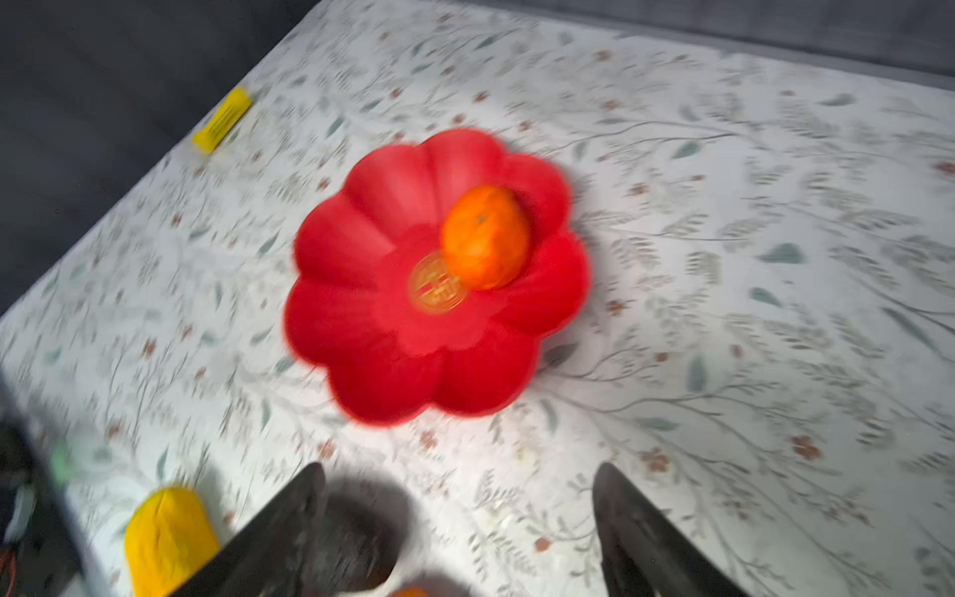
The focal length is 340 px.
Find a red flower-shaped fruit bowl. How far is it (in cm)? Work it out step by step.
Position in the image: (416, 343)
Edge pixels: (285, 317), (581, 245)
Size in the image = √((581 - 285)² + (317 - 245)²) = 305 px
Physical size ≈ 24.2 cm
Distance = focal length × physical size / size in the image = 340 × 24.2 / 305 = 27.0 cm
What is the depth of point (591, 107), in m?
0.362
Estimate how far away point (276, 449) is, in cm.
28.8
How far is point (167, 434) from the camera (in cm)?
31.6
